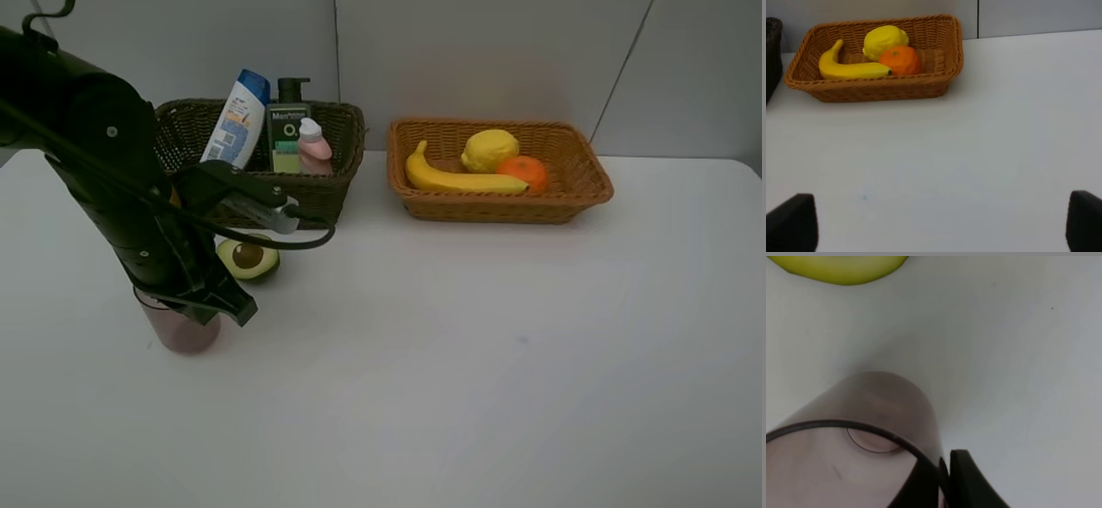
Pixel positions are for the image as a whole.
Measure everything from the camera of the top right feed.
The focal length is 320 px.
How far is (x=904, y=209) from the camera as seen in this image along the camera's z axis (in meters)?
0.420

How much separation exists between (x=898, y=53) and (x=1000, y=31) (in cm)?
24.3

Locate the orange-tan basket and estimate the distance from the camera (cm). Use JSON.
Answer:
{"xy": [877, 92], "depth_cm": 53.7}

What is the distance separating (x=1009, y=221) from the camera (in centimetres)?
39.4

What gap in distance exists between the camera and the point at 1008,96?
1.793ft

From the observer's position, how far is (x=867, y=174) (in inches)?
18.33

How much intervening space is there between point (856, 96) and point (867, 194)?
0.618ft

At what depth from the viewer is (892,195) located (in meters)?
0.437

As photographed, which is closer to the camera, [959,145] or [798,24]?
[959,145]

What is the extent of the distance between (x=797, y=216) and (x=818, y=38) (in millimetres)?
600

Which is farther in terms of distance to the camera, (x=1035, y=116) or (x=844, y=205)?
(x=1035, y=116)

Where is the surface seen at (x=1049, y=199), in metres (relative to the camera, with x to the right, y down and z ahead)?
(0.149, 0.091, 0.408)

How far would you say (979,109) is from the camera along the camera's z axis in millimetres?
533

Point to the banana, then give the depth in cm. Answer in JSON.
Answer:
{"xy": [850, 70], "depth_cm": 54.0}

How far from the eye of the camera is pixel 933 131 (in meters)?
0.510

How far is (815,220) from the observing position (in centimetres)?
12.0

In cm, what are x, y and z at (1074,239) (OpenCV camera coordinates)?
(5.1, 4.0, 11.4)

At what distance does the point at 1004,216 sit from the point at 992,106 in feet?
0.653

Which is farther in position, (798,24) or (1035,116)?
(798,24)
